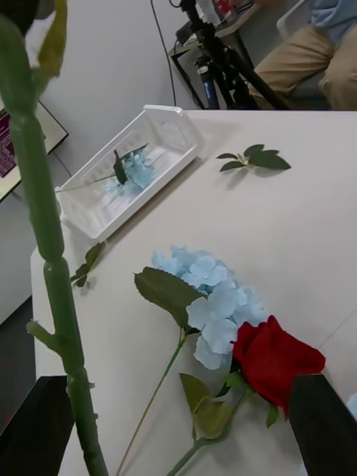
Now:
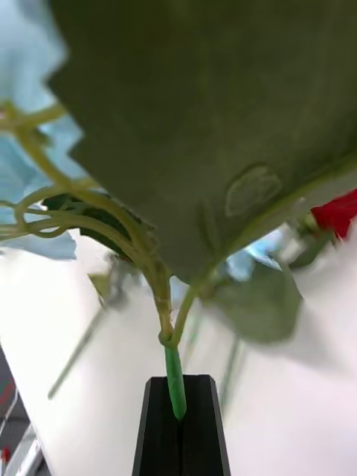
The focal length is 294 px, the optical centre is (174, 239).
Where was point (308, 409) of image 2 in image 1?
out of view
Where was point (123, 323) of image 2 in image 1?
out of view
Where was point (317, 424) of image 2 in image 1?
out of view
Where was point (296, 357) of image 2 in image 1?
out of view
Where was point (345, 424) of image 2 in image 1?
out of view
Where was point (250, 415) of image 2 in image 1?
out of view
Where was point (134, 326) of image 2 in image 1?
out of view
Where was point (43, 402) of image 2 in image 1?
out of view
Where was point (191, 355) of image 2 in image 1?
out of view
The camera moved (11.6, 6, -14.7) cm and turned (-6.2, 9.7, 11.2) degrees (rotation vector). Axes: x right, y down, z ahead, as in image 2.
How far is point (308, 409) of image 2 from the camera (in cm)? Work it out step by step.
Same point in image 1: out of view, so can't triangulate
Depth ≈ 26.7 cm
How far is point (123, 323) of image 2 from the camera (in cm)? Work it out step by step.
Same point in image 1: out of view, so can't triangulate
Depth ≈ 44.0 cm
